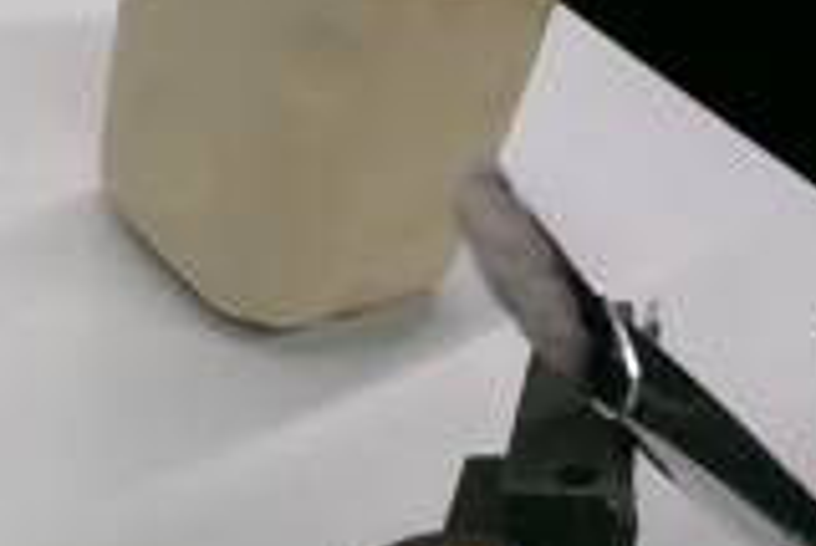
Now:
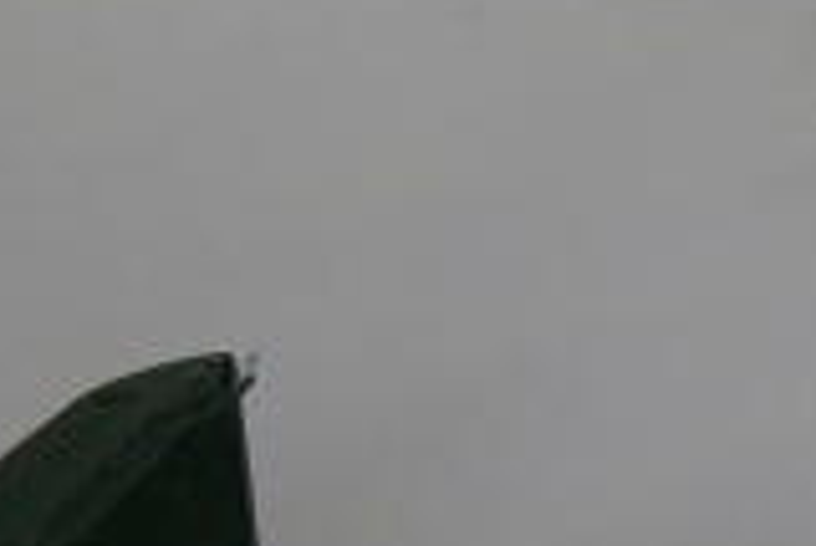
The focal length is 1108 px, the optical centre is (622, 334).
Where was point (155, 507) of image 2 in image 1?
on the gripper
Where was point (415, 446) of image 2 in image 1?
out of view
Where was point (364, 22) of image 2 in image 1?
out of view
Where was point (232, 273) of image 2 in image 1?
out of view
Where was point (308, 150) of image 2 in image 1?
out of view
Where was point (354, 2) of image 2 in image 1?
out of view
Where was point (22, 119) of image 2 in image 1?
out of view
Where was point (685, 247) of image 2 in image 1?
out of view
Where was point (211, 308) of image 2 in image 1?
out of view
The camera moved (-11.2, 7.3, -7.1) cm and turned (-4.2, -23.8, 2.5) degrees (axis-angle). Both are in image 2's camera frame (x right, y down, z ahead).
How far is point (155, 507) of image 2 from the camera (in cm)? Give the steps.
In image 1: it moves with the camera, so can't triangulate
Estimated depth ~ 7.5 cm
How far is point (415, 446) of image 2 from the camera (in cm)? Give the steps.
In image 1: out of view, so can't triangulate
Estimated depth ~ 22.9 cm
